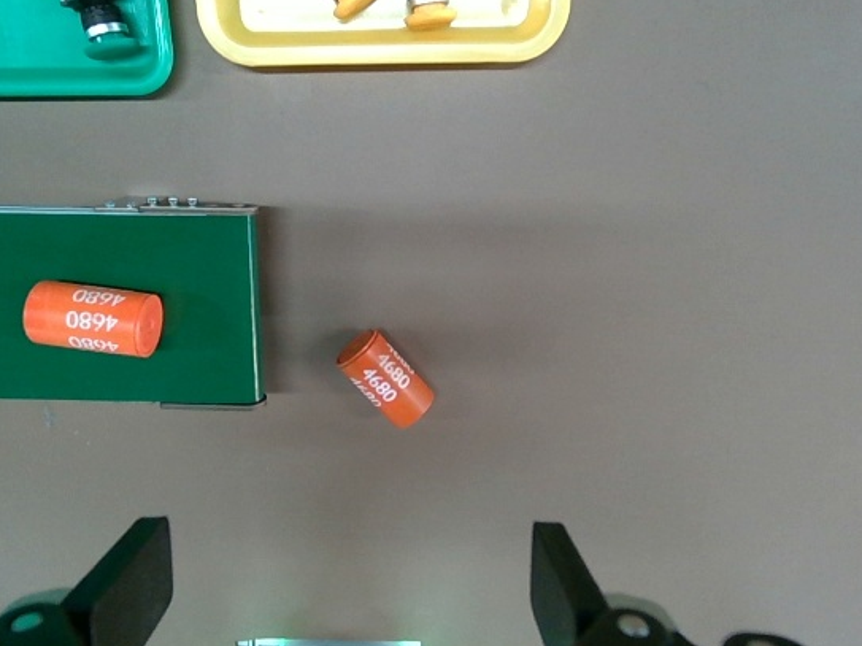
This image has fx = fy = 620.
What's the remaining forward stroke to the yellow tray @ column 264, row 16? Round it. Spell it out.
Thirty-two centimetres
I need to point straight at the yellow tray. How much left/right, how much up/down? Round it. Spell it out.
Left: nine centimetres / up: twenty-five centimetres
